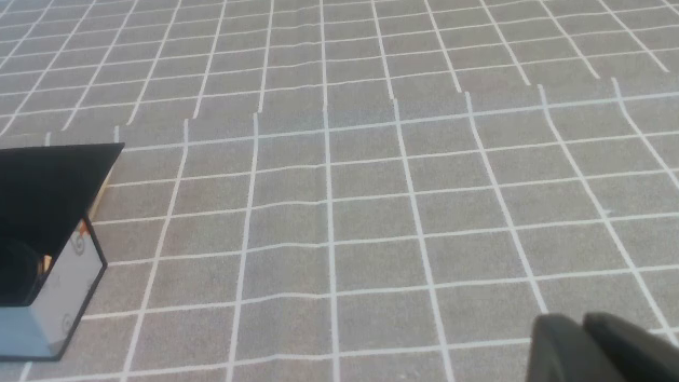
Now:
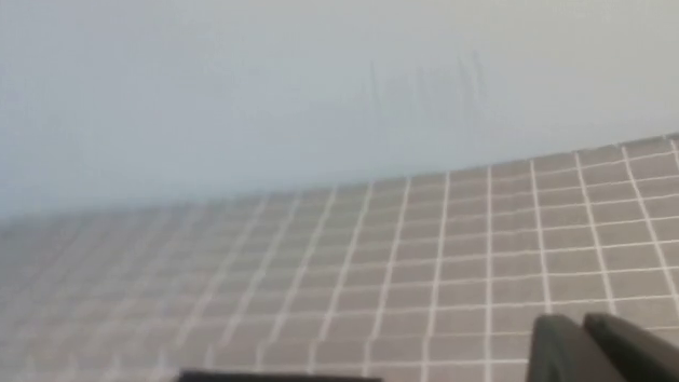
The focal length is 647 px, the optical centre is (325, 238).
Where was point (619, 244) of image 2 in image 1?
[399, 32]
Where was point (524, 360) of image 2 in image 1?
[295, 134]
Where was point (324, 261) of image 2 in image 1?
[77, 60]
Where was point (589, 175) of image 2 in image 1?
out of view
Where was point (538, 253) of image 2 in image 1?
[319, 43]
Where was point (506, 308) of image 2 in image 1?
[281, 91]
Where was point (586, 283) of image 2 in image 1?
[365, 65]
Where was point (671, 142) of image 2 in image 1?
out of view
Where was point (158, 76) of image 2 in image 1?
out of view
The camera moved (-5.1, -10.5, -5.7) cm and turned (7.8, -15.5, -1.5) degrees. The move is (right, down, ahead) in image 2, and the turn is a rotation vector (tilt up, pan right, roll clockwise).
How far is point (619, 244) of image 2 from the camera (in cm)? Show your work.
Match in image 1: (399, 32)
Lens distortion: small
Without the rotation = (399, 32) rotated by (-7.8, 15.5, 1.5) degrees = (586, 119)
Shift in y = 119 − 244 = -125 px
Pixels from centre = 119 − 238 = -119 px
Depth = (focal length × move down − pixels from centre × move ahead) / shift = (647 × (-10.5) − (-119) × (-5.7)) / (-125) = (-6793.5 − 678.3) / (-125) = -7471.8 / (-125) = 59.8 cm
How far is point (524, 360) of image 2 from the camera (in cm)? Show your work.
Match in image 1: (295, 134)
Lens distortion: small
Without the rotation = (295, 134) rotated by (-7.8, 15.5, 1.5) degrees = (474, 224)
Shift in y = 224 − 360 = -136 px
Pixels from centre = 224 − 238 = -14 px
Depth = (focal length × move down − pixels from centre × move ahead) / shift = (647 × (-10.5) − (-14) × (-5.7)) / (-136) = (-6793.5 − 79.8) / (-136) = -6873.3 / (-136) = 50.5 cm
